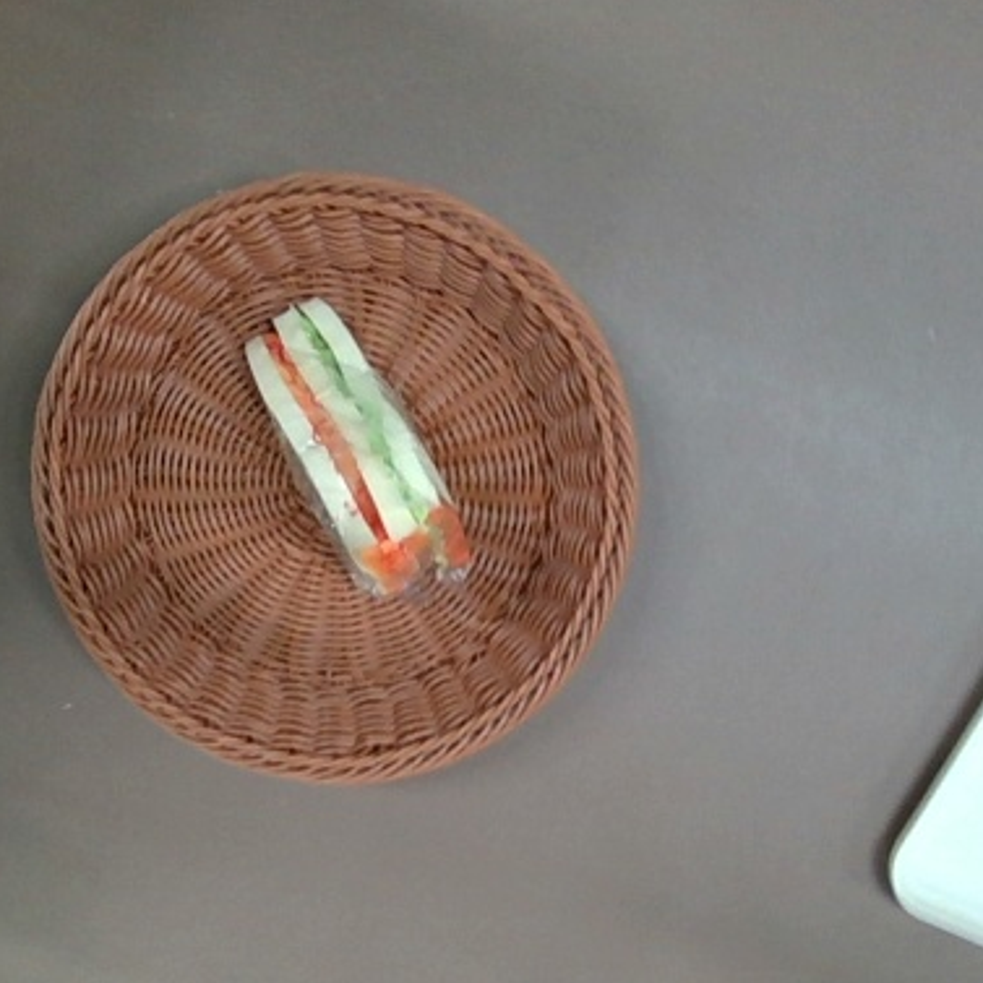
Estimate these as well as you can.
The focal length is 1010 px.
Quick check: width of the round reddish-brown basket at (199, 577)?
About 11.4 inches.

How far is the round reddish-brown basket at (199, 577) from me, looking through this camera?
About 21.2 inches.

